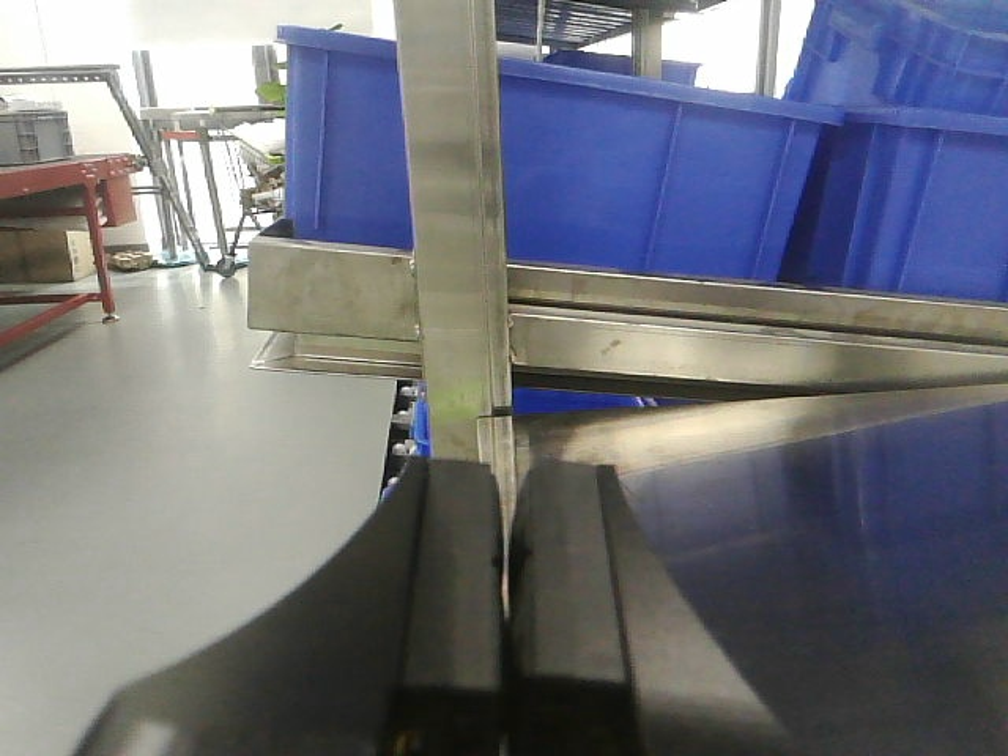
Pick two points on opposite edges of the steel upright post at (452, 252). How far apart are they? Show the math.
Actual size ≈ 5.9 cm
Opposite edges: (416, 255), (504, 250)
Apparent size = sqrt((504 - 416)^2 + (255 - 250)^2) = 88 px
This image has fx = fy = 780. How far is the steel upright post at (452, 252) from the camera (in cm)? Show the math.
Depth = focal length * actual size / apparent size = 780 * 5.9 / 88 = 52.3 cm
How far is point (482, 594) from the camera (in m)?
0.084
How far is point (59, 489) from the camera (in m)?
1.830
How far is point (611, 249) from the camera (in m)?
0.669
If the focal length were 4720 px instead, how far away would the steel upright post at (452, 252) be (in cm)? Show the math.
Depth = focal length * actual size / apparent size = 4720 * 5.9 / 88 = 316.5 cm
